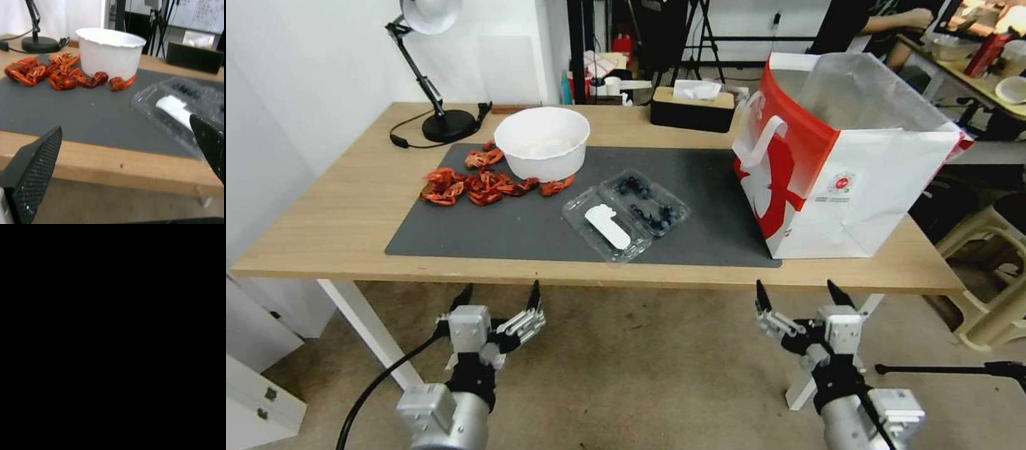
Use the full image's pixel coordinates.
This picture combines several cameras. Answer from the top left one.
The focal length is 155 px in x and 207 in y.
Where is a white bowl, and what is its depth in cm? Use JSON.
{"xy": [110, 52], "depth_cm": 40.7}
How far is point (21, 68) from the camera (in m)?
0.40
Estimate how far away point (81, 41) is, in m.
0.44
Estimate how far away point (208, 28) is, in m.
2.29
